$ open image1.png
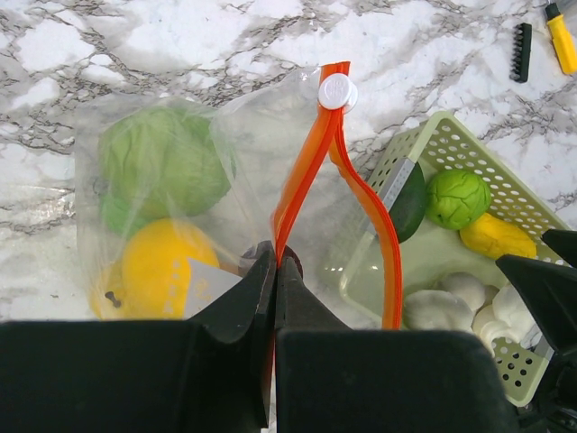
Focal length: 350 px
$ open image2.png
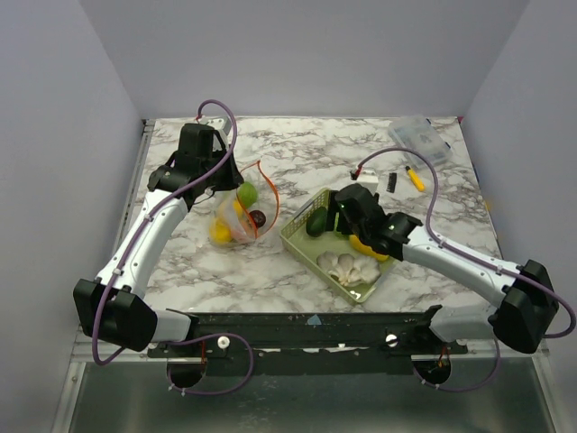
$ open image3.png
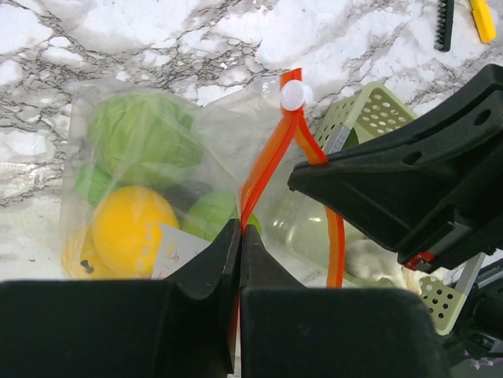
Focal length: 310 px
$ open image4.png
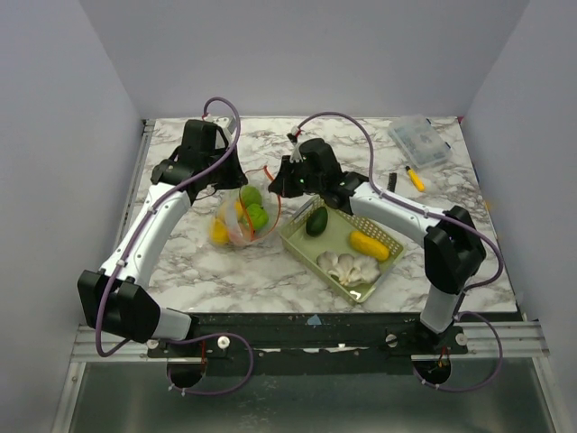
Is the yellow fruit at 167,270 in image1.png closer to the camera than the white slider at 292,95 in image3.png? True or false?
False.

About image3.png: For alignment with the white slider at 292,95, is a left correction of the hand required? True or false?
False.

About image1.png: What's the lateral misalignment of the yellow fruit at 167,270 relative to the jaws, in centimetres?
Left: 7.9 cm.

